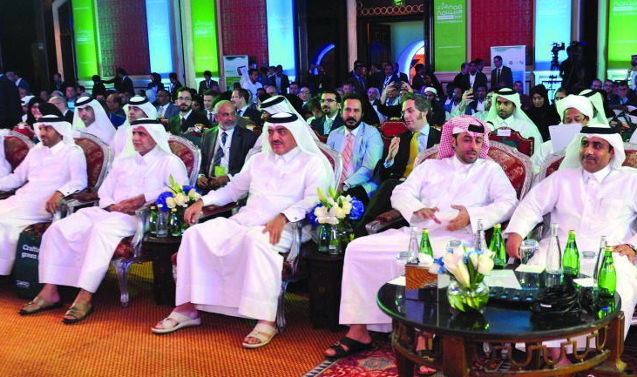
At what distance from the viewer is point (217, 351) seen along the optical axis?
3.85 meters

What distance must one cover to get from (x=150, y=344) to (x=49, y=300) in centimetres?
107

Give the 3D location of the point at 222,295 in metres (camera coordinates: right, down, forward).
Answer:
(-0.54, 0.61, 4.16)

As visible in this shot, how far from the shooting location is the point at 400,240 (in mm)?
3786

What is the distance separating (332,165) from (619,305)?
105 inches

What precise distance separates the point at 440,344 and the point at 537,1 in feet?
36.2

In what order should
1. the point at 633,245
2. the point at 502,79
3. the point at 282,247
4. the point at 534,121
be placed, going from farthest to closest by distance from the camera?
the point at 502,79
the point at 534,121
the point at 282,247
the point at 633,245

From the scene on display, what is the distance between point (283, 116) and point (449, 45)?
9529mm

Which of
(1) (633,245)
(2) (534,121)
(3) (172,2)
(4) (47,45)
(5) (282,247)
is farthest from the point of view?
(4) (47,45)

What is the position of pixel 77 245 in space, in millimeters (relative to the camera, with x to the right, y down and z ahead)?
(-1502, 363, 4664)

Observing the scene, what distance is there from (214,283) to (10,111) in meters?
6.73

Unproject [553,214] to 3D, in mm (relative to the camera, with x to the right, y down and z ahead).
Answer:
(1261, 140, 3767)

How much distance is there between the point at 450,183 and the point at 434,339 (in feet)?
5.41

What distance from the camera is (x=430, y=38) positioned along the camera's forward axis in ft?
44.2

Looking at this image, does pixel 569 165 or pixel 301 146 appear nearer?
pixel 569 165

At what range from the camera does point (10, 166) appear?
19.3 ft

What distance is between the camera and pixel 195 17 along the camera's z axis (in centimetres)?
1568

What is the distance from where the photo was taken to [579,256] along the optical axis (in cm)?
302

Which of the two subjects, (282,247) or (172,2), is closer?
(282,247)

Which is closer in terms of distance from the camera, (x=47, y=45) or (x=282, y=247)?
(x=282, y=247)

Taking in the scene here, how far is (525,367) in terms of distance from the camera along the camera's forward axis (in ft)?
7.68

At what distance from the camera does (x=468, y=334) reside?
2.27 m

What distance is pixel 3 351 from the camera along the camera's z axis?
3.98m
